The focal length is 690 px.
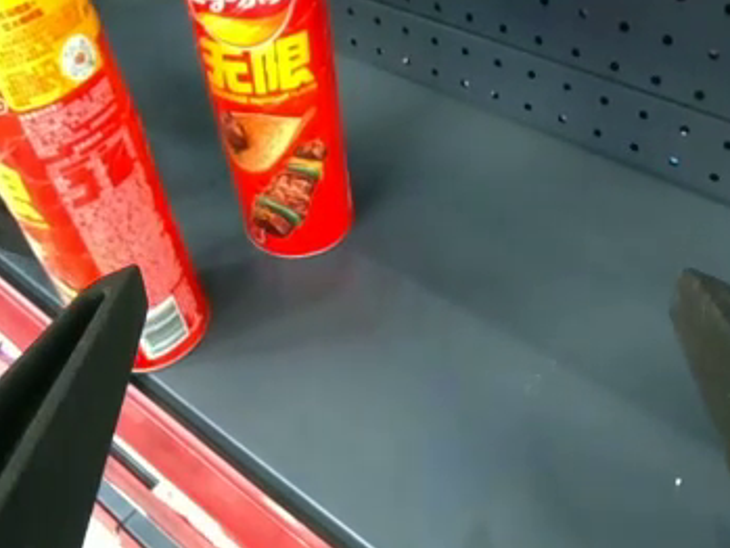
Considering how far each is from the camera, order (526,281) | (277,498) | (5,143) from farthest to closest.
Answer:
(526,281) → (277,498) → (5,143)

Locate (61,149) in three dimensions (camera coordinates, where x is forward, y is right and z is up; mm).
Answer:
(248, -110, 44)

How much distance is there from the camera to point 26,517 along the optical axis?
75 mm

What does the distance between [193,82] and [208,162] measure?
9.6 centimetres

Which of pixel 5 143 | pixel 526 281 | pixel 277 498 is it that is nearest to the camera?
pixel 5 143

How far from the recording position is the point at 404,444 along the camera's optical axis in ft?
1.027

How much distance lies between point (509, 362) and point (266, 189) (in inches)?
5.90

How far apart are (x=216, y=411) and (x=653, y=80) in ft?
0.973

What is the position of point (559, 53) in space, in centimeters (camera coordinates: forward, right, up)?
(41.5, 11.4, 12.9)

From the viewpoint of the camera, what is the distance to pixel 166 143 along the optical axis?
0.474 metres

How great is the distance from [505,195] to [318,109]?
0.144m

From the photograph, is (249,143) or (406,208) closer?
(249,143)

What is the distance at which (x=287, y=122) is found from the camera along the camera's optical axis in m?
0.320

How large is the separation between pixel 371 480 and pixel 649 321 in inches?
6.50

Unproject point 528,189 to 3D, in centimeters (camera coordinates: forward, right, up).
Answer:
(42.2, 9.8, 5.0)

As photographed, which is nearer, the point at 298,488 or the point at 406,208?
the point at 298,488

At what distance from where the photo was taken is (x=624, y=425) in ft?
1.029

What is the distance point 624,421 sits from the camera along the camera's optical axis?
12.38 inches

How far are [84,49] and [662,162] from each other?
326 mm

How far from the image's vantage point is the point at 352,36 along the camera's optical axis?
20.16 inches

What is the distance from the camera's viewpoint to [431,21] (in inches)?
18.12

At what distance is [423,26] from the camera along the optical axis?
46.7 centimetres

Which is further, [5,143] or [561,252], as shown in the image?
[561,252]
